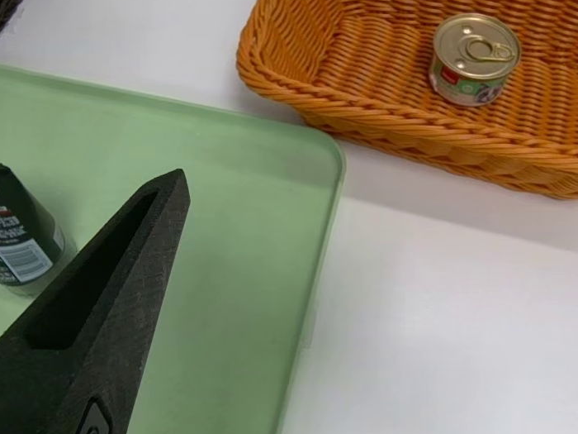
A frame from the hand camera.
### The small tin can at [477, 43] width? A rough figure will do.
Probably around 6 cm.

